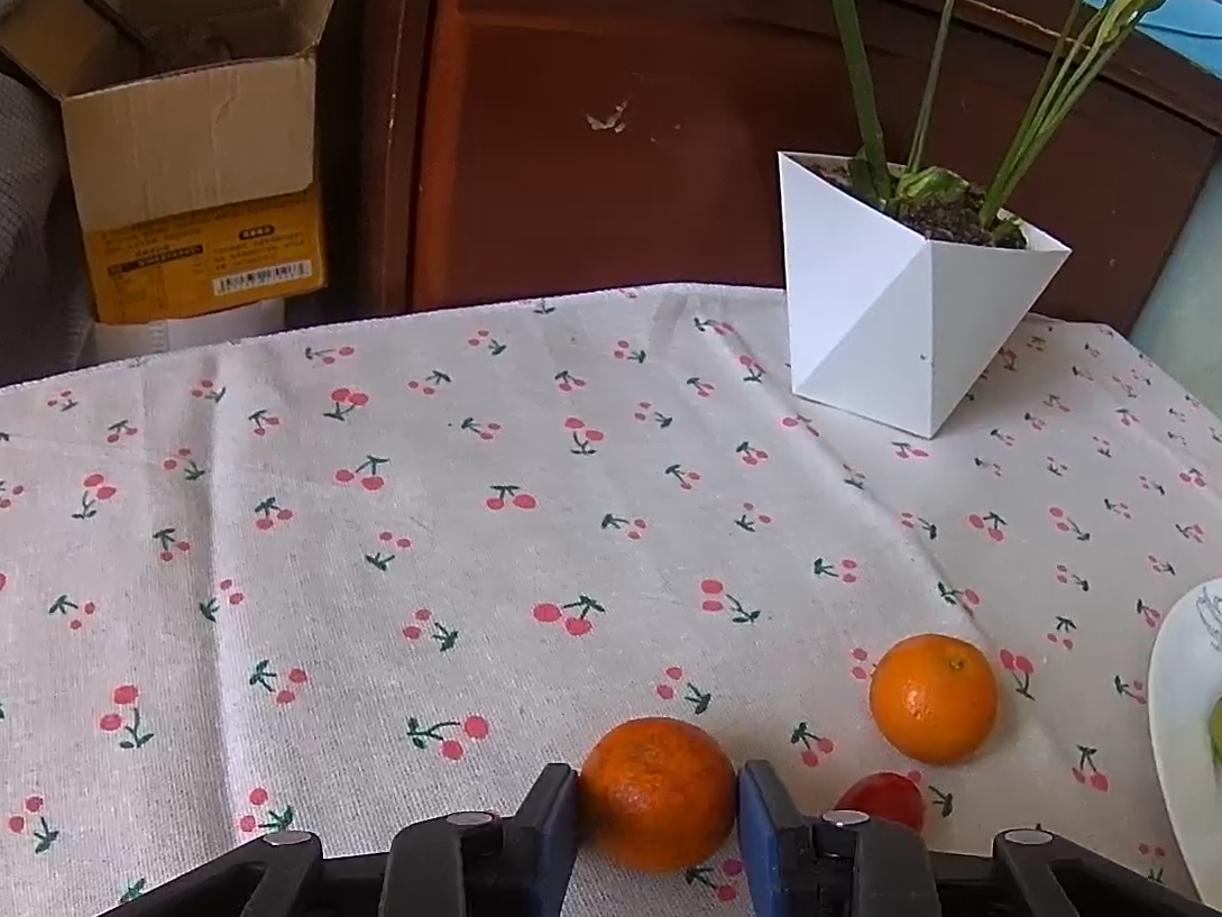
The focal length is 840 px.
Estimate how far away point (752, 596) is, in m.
0.230
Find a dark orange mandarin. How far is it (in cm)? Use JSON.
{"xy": [659, 789], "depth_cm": 14.5}
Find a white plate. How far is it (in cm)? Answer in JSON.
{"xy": [1181, 705], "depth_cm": 21.5}
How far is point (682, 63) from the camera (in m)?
0.258
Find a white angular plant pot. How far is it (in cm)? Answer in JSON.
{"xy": [911, 323], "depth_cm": 27.0}
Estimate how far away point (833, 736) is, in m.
0.203
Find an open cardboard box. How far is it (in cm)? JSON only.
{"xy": [204, 177], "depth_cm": 31.7}
